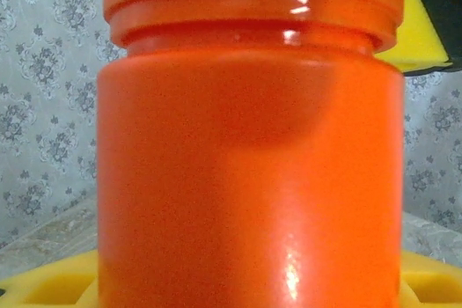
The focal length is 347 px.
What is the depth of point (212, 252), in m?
0.05
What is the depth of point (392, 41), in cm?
6.2
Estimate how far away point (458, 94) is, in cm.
56.5
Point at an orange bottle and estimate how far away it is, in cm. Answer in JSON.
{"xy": [248, 179], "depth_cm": 4.8}
